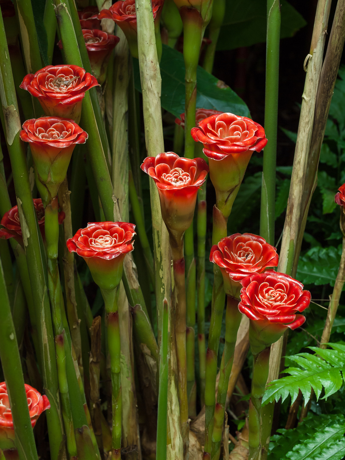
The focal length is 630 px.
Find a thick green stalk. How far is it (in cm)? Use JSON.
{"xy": [214, 332], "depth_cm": 76.9}
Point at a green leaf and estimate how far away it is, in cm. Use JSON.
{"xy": [204, 87], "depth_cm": 103.2}
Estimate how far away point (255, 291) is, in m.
0.67
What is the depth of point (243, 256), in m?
0.72
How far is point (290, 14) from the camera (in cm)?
134.0
